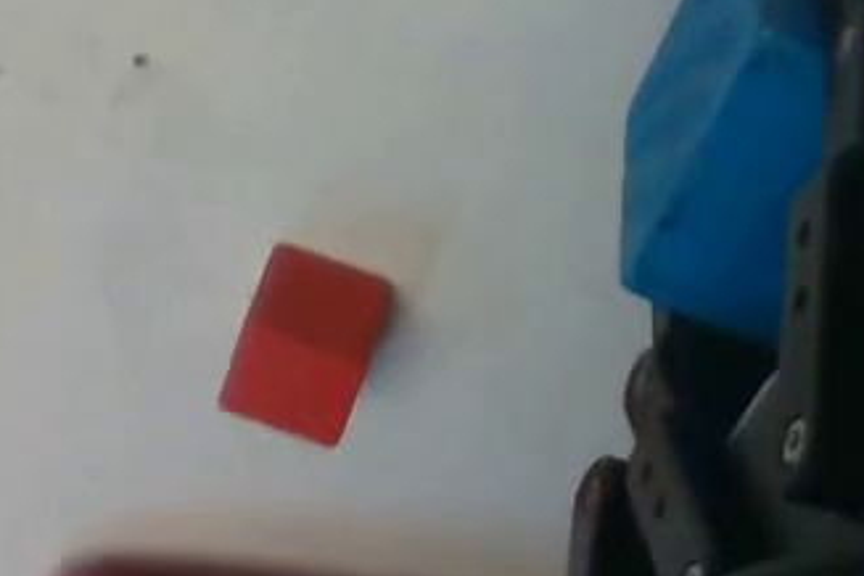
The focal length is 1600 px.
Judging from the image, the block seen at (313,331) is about 3.9 cm long.
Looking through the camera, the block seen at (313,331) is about 35.0 cm away.
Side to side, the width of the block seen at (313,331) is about 2.7 cm.
